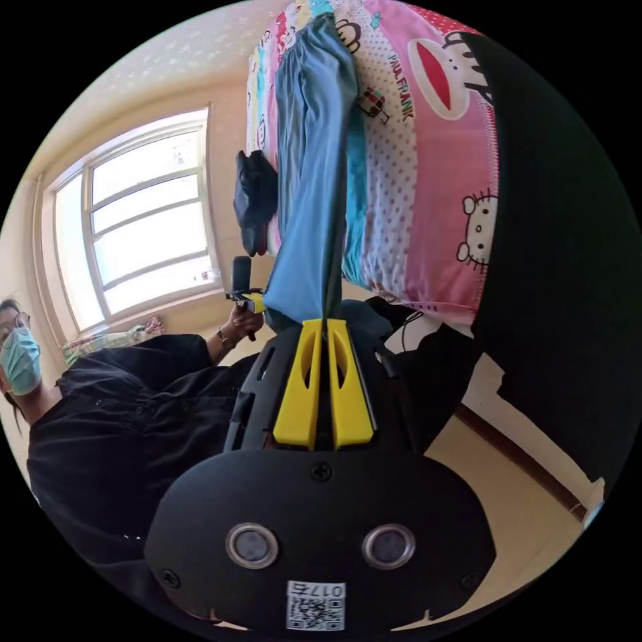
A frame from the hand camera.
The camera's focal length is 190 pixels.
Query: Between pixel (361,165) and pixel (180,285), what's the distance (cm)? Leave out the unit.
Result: 182
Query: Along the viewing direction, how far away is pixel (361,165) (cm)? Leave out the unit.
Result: 23
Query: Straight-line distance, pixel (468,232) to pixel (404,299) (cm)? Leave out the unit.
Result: 12
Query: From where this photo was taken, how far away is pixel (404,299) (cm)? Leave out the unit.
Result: 23
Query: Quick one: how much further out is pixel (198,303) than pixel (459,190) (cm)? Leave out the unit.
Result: 130
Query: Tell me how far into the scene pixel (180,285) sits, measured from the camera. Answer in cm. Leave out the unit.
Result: 141
